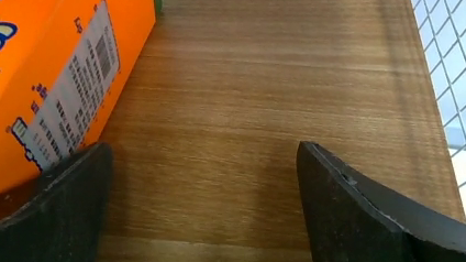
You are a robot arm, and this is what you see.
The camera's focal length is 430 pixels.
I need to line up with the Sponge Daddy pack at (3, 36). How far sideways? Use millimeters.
45 left

